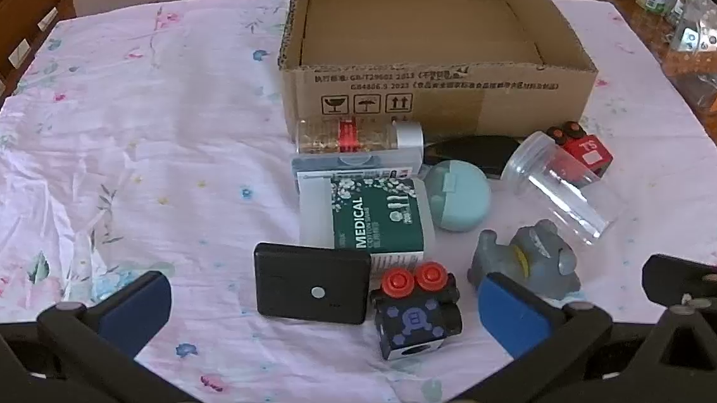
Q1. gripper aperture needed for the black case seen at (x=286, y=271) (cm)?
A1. 6.6 cm

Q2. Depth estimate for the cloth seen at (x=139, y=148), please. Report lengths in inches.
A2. 15.0 in

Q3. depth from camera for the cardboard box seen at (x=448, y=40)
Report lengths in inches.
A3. 18.1 in

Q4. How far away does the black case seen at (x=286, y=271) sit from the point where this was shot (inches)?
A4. 10.5 in

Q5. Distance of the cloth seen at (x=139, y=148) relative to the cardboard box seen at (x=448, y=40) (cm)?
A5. 31.7 cm

